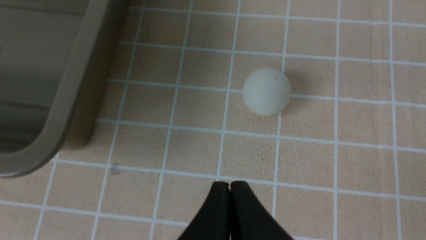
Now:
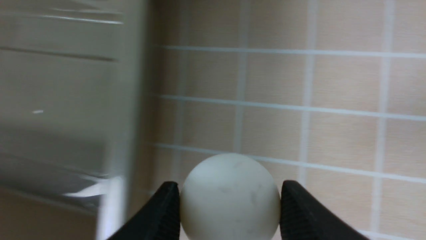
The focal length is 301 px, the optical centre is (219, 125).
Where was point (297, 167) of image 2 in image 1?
[225, 92]
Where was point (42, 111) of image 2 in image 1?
out of view
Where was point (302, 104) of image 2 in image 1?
[230, 49]
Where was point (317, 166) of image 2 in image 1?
[240, 91]
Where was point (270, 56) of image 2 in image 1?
[208, 17]
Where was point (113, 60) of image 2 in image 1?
[79, 14]
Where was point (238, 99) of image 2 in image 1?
[182, 45]
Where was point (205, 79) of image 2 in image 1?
[157, 31]
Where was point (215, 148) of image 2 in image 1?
[162, 81]
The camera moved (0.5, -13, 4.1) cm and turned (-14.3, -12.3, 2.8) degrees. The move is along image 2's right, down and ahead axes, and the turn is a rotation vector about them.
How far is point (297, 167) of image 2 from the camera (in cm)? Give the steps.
Same point in image 1: (225, 92)
Lens distortion: small
Corrected for the turn = (225, 92) rotated by (14.3, 12.3, -2.8) degrees = (290, 8)
Parallax in y = 8 − 167 = -159 px
Pixels from centre = 8 − 125 = -117 px
Depth = (focal length × move down − pixels from centre × move ahead) ÷ parallax = (301 × (-13) − (-117) × 4.1) ÷ (-159) = (-3913 − (-479.7)) ÷ (-159) = -3433.3 ÷ (-159) = 21.6 cm
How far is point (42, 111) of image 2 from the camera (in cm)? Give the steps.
Same point in image 1: out of view, so can't triangulate
Estimated depth ≈ 28.2 cm
